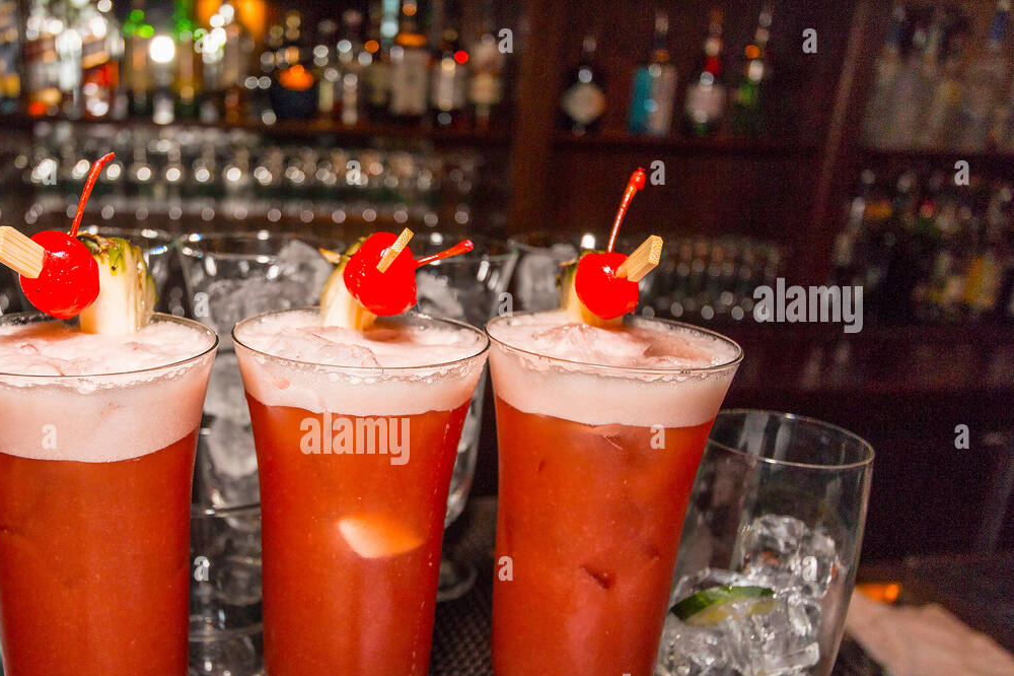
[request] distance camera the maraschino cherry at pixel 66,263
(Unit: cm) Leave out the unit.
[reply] 40
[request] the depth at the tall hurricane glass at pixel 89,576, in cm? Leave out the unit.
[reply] 42
